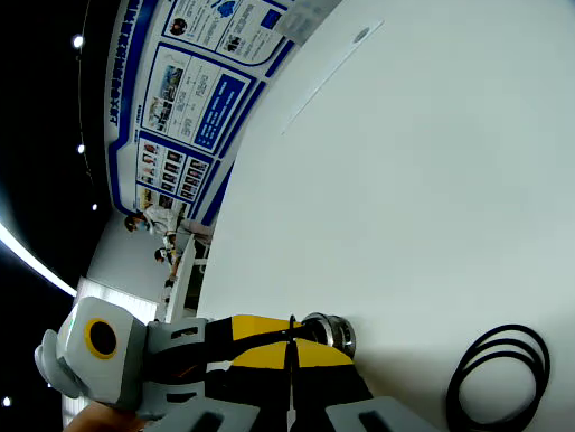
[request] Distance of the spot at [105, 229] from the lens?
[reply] about 130.9 in
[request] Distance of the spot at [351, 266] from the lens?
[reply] about 6.1 in
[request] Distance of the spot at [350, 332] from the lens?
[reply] about 5.0 in
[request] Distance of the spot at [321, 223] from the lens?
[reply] about 8.3 in
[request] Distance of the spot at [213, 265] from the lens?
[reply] about 24.1 in
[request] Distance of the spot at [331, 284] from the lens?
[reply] about 6.5 in
